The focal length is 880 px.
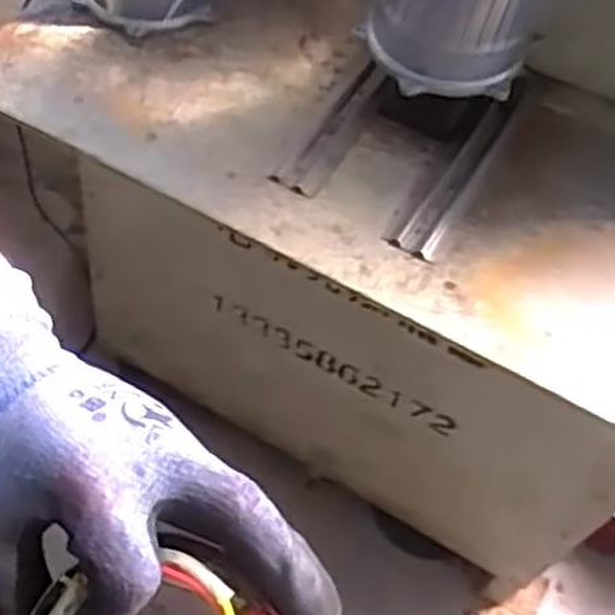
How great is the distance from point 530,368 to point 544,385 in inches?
0.70

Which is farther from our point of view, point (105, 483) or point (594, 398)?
point (594, 398)

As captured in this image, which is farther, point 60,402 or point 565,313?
point 565,313

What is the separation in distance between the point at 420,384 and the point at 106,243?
473 mm

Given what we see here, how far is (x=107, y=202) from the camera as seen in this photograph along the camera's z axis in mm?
1164

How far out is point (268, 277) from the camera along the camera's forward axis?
1.114m

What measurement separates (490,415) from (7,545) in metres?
0.850

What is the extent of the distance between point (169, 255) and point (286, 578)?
3.003 ft

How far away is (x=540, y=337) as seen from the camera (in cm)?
79.1

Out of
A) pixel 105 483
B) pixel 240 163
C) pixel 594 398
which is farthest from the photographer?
pixel 240 163

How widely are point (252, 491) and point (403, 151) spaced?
0.630 metres

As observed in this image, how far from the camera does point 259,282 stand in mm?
1134

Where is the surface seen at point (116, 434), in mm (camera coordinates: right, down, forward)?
(-70, 47, 314)

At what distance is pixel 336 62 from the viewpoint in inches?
37.35

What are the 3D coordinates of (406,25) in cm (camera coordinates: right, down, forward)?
(8.2, -24.5, 81.4)

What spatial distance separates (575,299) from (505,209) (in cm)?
10.7

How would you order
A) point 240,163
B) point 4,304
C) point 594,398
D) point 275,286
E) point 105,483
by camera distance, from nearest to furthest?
point 105,483
point 4,304
point 594,398
point 240,163
point 275,286

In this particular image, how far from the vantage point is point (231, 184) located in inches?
33.27

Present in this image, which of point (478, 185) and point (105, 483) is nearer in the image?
point (105, 483)

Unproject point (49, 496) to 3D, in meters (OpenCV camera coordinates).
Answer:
(-0.091, 0.067, 0.300)

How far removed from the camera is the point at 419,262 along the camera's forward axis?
0.818 m

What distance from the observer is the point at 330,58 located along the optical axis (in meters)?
0.951

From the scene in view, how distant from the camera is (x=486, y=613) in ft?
4.723
